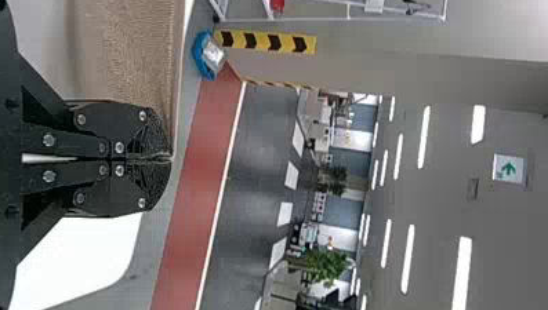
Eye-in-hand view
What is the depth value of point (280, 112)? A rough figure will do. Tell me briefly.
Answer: Roughly 5.3 m from the viewpoint.
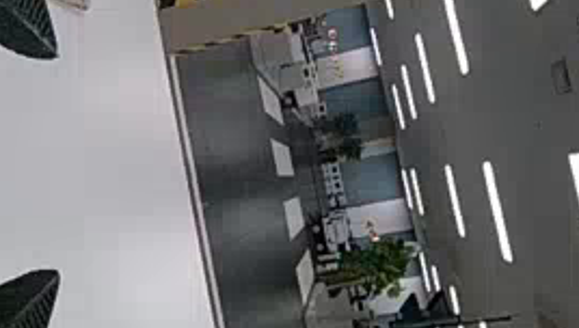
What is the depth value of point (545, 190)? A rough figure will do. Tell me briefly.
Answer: Roughly 4.6 m from the viewpoint.
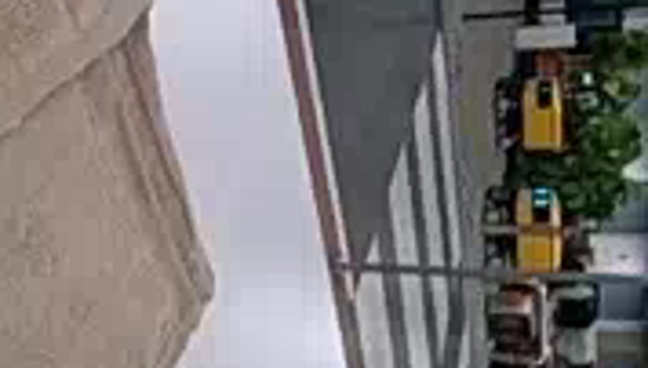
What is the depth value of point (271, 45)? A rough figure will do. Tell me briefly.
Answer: Roughly 0.5 m from the viewpoint.
